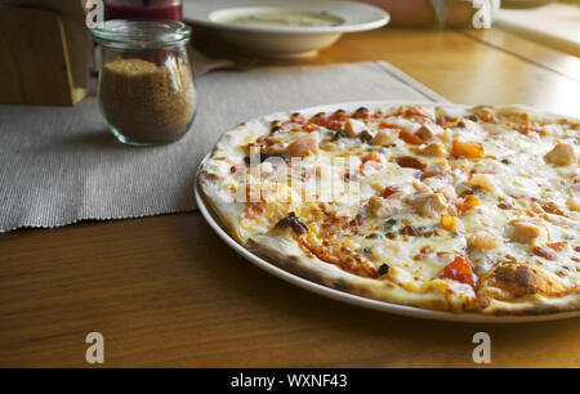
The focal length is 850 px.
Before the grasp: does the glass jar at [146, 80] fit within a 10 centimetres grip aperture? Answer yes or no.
yes
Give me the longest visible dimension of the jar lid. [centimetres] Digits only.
6.7
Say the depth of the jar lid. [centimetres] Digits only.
60.4
